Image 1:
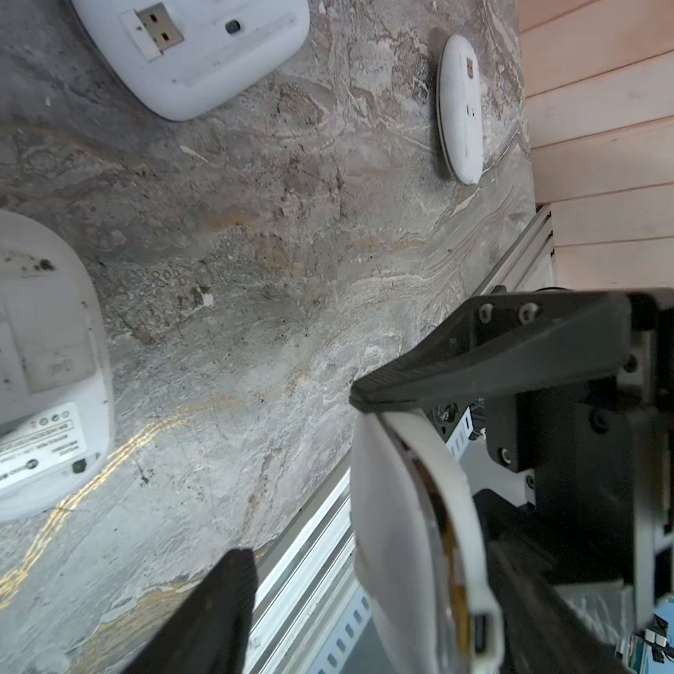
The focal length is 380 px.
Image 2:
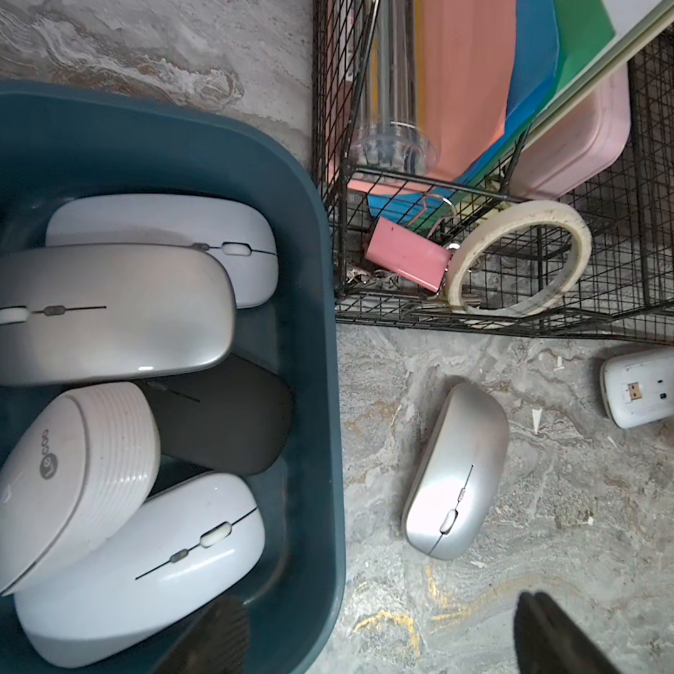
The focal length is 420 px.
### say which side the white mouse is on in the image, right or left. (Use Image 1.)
right

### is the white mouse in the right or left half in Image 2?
left

